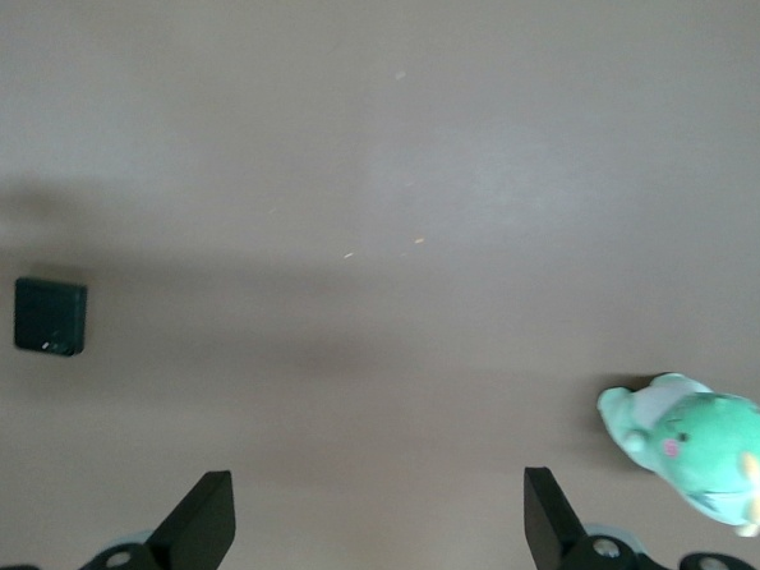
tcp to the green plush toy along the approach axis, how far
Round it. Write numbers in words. Nine inches.
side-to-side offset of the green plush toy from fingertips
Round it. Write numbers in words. Right: ten inches.
